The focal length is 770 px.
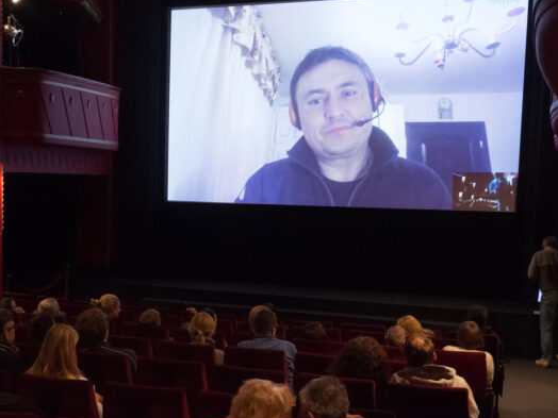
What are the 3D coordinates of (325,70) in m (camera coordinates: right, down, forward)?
(0.69, -2.09, 11.87)

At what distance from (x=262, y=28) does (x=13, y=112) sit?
4.15m

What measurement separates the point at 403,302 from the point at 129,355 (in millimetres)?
6813

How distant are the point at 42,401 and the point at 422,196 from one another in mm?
8447

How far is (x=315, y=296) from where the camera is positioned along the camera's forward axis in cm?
1144

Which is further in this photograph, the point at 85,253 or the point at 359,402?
the point at 85,253

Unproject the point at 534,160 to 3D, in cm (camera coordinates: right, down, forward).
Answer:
(360, -68, 1128)

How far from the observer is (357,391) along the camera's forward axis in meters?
4.24

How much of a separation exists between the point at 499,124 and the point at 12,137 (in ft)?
23.1

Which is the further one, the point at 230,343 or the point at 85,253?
the point at 85,253

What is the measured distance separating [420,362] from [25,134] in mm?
8064

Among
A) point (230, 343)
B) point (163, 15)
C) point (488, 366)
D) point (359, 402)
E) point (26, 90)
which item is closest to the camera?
point (359, 402)

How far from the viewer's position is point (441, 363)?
5403 millimetres

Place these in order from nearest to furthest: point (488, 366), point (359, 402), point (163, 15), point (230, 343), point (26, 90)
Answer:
point (359, 402), point (488, 366), point (230, 343), point (26, 90), point (163, 15)

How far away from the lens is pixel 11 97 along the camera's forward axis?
11.0 m

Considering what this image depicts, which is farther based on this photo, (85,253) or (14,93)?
(85,253)

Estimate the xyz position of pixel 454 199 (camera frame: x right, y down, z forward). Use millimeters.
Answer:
(2539, -129, 11456)

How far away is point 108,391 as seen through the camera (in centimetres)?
385

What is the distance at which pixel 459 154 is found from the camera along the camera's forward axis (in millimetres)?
11408

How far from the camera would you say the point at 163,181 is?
13528mm

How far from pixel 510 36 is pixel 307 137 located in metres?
3.18

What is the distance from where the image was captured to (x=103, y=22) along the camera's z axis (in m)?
13.5

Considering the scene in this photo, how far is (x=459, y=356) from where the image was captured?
5.45 m
